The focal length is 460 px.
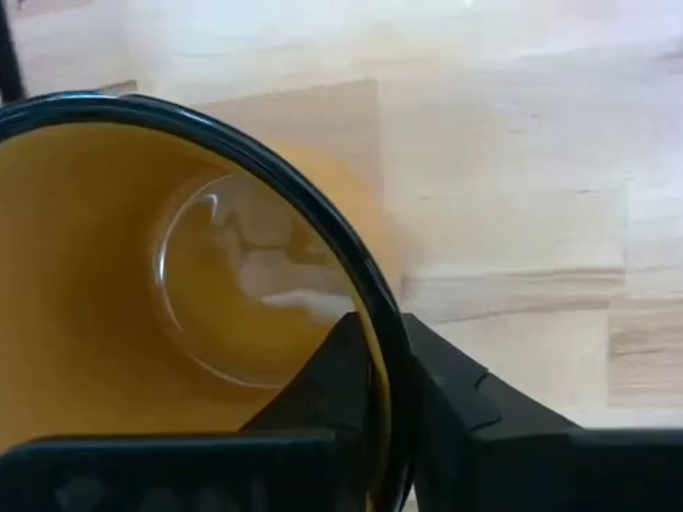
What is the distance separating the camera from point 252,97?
7.23 inches

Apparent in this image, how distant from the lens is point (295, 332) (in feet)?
0.482

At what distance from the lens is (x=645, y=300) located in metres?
0.171

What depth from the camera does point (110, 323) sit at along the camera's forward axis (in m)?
0.137

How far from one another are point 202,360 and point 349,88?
11.1cm

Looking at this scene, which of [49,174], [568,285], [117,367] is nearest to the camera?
[49,174]

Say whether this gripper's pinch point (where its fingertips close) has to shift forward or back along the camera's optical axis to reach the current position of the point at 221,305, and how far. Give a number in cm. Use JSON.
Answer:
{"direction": "forward", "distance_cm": 4.0}

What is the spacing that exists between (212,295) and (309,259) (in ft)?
0.109

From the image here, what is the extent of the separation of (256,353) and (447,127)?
4.17 inches

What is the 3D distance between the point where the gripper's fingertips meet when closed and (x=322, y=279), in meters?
0.044

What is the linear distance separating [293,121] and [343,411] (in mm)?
142

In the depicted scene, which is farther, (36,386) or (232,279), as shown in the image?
(232,279)

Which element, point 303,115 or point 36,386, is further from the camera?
point 303,115

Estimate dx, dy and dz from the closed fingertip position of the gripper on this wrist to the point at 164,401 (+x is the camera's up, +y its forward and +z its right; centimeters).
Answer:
(-2.4, 2.4, -6.3)

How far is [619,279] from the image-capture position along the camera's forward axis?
0.171 m

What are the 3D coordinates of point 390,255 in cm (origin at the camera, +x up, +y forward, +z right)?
(0.0, 18.5, 2.0)

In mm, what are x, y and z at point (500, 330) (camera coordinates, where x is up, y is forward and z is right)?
(-30, 184, 63)

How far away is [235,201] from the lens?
142mm

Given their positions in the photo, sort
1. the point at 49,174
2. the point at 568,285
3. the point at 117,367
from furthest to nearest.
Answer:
the point at 568,285
the point at 117,367
the point at 49,174

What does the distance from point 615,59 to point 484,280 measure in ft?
0.295

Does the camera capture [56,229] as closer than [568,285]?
Yes

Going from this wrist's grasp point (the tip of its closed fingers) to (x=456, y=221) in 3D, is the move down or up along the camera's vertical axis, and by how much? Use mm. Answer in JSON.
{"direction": "up", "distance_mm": 32}

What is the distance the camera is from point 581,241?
0.171 m

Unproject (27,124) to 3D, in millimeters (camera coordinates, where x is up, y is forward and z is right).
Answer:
(24, 84, -57)

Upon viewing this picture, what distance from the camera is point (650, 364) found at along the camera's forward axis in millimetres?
175

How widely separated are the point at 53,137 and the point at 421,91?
12.4 cm

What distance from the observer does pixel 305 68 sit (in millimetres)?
177
